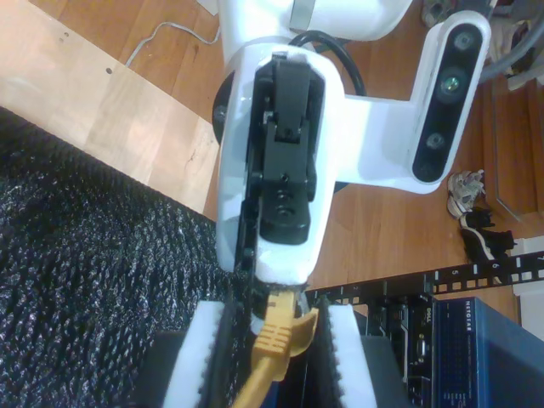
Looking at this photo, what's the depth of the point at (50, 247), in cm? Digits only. 44.5
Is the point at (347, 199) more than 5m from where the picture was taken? no
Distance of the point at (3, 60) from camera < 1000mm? yes
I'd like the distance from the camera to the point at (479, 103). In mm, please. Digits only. 3225
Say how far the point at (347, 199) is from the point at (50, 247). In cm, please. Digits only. 172.3
